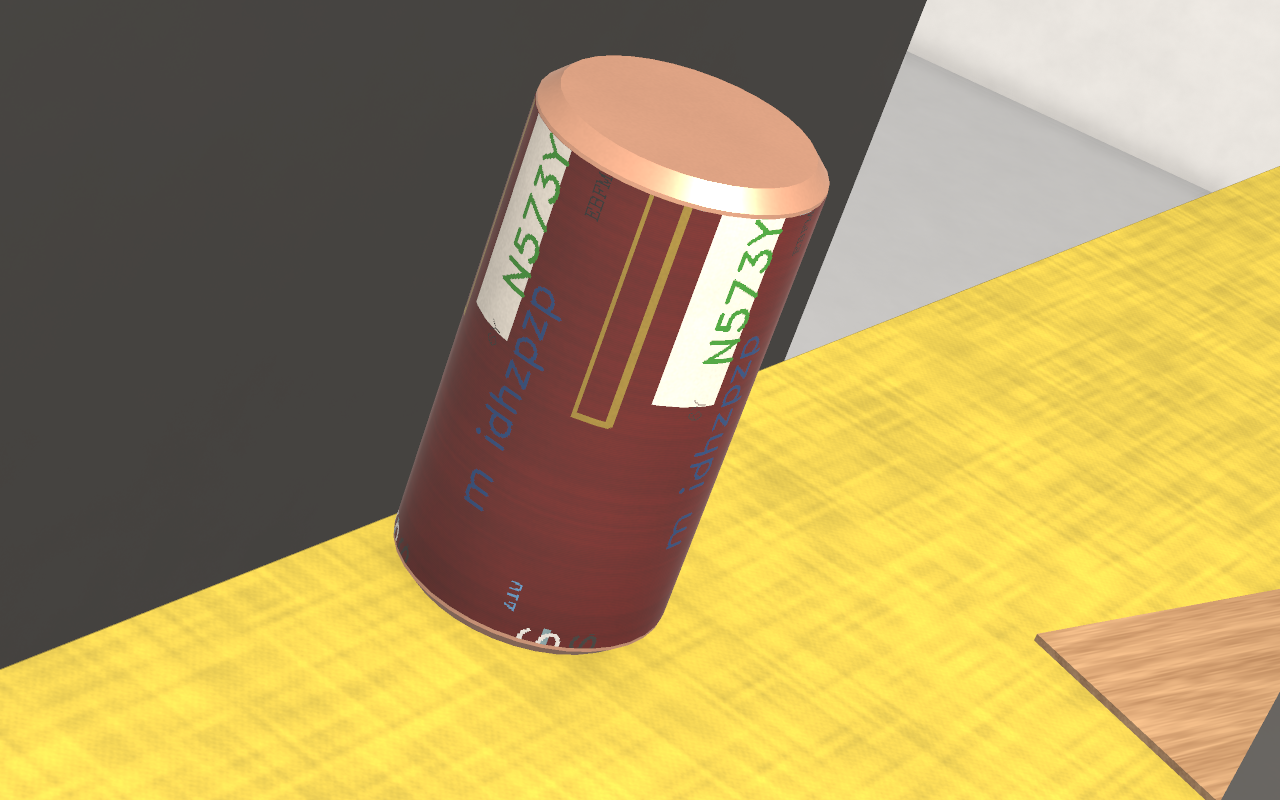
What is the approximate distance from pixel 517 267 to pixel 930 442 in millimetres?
218

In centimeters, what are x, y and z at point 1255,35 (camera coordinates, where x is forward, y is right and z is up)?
(356.4, 78.3, 46.4)

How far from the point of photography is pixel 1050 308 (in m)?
0.885

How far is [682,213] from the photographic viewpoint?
0.573 m

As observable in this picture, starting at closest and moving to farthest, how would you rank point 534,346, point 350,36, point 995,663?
point 534,346 < point 995,663 < point 350,36

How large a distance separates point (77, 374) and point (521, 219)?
368 mm

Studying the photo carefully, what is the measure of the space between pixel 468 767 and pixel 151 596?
0.469 metres

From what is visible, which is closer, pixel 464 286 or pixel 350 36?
pixel 350 36

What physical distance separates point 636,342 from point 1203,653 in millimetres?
213

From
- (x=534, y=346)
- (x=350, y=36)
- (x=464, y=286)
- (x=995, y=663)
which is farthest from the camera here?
(x=464, y=286)

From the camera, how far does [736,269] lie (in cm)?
58.3

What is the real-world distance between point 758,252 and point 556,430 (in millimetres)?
59

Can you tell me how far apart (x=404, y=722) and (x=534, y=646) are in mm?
44

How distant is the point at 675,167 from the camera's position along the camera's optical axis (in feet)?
1.884

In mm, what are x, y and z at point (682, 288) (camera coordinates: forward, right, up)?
(582, 9, 23)

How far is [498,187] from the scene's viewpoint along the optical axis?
1.073 m

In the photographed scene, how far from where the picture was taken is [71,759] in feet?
1.797

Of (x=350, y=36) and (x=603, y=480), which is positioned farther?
(x=350, y=36)

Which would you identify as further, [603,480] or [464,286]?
[464,286]

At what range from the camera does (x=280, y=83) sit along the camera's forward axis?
92.6 centimetres

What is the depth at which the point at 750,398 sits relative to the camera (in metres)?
0.768

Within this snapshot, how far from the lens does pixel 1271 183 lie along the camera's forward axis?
41.29 inches

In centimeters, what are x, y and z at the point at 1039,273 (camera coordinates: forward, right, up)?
(90.6, 12.9, 4.1)
